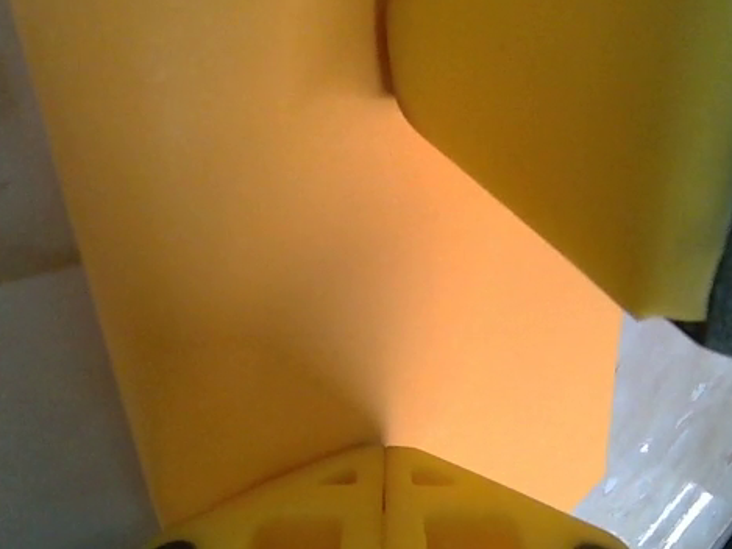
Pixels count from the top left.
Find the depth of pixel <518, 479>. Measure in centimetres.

That's 12.8 centimetres.

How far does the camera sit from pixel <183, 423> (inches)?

About 2.7 inches from the camera.

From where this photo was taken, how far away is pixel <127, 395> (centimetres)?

Its depth is about 6.3 centimetres.

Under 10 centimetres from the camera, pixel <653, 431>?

no

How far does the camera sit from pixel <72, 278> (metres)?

Maybe 0.055 metres.

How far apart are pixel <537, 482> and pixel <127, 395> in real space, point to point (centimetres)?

Roughly 10.1 centimetres.

